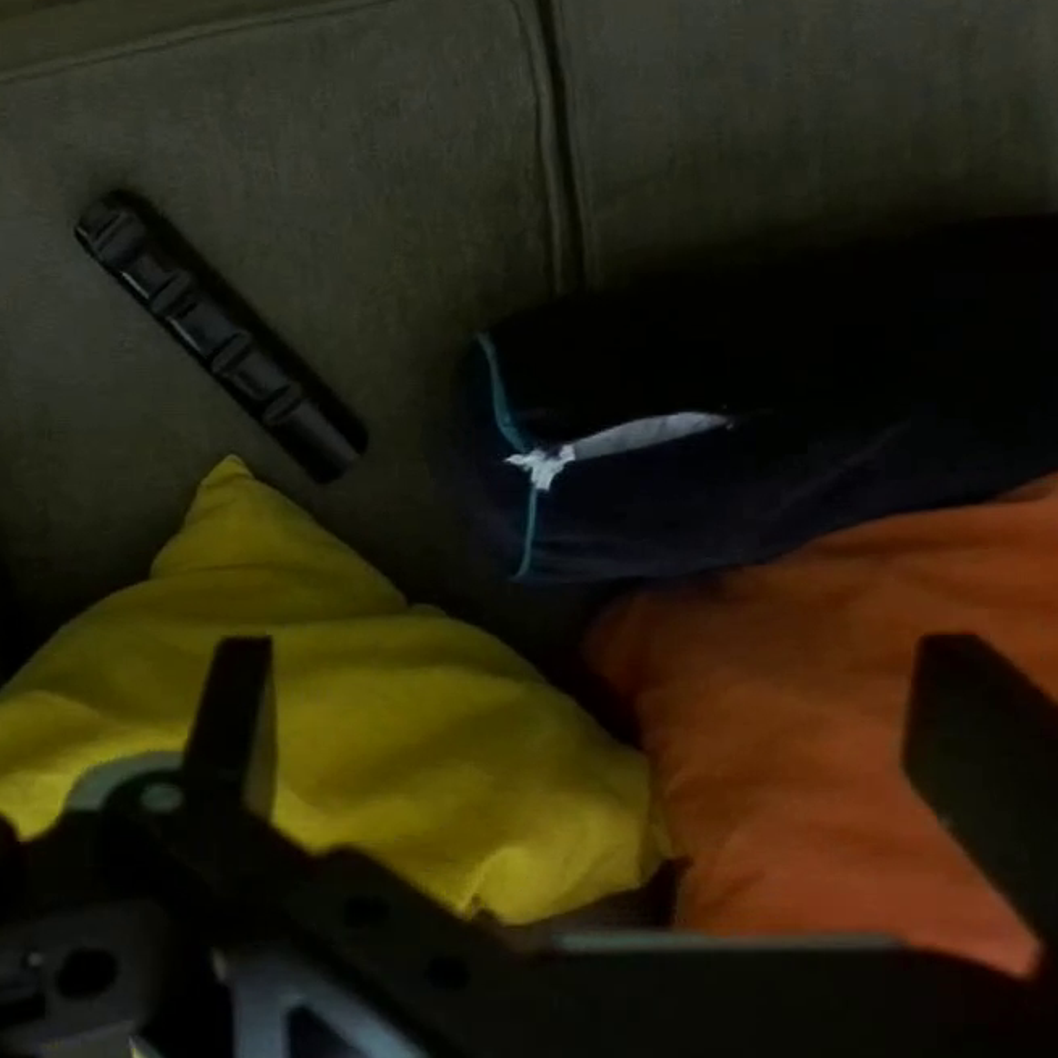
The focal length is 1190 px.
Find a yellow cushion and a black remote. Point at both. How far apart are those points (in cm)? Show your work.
Yellow cushion: at (451, 771), depth ≈ 64.3 cm
Black remote: at (128, 238), depth ≈ 70.0 cm
Offset across the image ≈ 35.7 cm
Depth offset = 70.0 - 64.3 = 5.7 cm
Straight-line distance = sqrt(offset across the image^2 + depth offset^2) = sqrt(35.7^2 + 5.7^2) = 36.2 cm
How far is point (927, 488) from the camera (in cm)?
66.6
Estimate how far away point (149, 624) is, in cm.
68.4
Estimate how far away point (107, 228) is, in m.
0.699
